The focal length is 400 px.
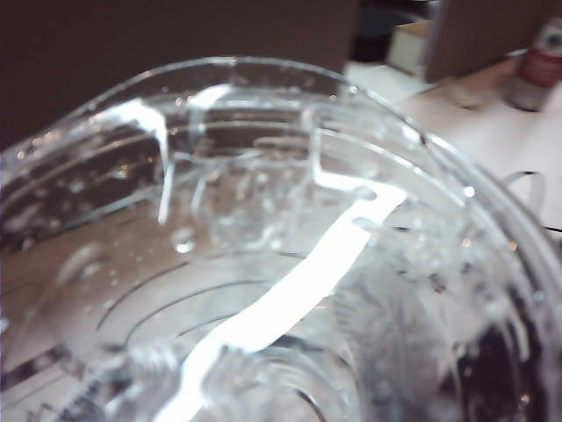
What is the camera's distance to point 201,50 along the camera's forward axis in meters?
0.385

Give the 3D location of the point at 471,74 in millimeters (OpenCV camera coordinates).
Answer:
(375, -282, 820)

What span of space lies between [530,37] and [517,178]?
0.480 meters

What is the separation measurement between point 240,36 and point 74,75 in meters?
0.162

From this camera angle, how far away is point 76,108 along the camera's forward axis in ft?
1.130

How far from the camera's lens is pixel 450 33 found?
0.656 metres

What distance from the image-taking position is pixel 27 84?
0.309 metres

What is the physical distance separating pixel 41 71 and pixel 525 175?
1.883 feet

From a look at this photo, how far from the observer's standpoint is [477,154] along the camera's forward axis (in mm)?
586

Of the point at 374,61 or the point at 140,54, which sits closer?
the point at 140,54

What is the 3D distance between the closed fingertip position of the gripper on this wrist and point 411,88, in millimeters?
745

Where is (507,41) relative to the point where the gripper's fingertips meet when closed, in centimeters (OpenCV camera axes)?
(44.4, -37.5, 69.7)

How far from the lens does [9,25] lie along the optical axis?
278mm

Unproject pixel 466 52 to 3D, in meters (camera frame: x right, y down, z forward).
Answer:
(0.320, -0.287, 0.720)

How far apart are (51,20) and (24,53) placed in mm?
31

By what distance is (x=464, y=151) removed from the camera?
581 mm

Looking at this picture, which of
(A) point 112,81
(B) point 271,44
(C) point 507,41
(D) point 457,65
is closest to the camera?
(A) point 112,81

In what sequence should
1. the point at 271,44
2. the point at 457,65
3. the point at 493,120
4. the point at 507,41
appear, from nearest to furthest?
the point at 271,44
the point at 493,120
the point at 457,65
the point at 507,41

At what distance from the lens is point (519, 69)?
69.2 centimetres

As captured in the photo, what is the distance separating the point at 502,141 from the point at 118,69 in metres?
0.547

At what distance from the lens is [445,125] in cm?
64.6

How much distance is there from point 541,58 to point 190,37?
0.589m

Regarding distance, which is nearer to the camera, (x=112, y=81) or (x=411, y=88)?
(x=112, y=81)

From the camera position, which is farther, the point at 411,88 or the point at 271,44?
the point at 411,88

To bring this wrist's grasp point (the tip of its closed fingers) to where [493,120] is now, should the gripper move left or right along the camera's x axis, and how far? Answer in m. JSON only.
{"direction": "right", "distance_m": 0.351}

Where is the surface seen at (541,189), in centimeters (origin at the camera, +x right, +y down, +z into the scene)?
(33.3, -3.0, 52.8)
